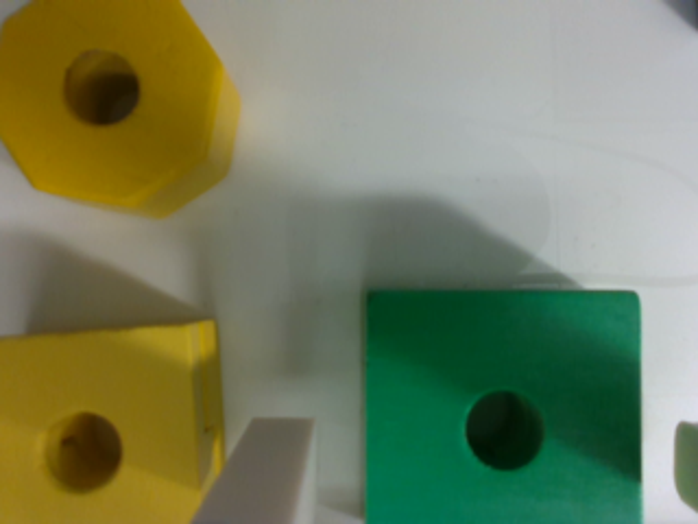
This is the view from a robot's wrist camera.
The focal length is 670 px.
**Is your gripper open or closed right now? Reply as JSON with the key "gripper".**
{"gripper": "open"}

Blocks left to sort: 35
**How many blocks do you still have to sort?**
I still have 35 blocks to sort.

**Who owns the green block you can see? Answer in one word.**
Unknown

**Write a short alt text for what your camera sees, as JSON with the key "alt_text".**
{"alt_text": "Yellow and green blocks with round holes on a white surface, with a grey gripper finger at the bottom edge"}

**the depth at the surface at column 177, row 197 in cm? Reply in plain English.**
I'd estimate 16.4 cm.

**I want to know how far the green block @ column 502, row 405 is from the camera. Use cm. Reply in plain English.**
About 4.2 cm from the camera.

**Less than 30 cm between the lens and the yellow square block @ column 103, row 411? Return a boolean.**
True

**Say the depth of the surface at column 38, row 134. Use cm. Reply in plain English.**
The camera is 14.5 cm from the surface at column 38, row 134.

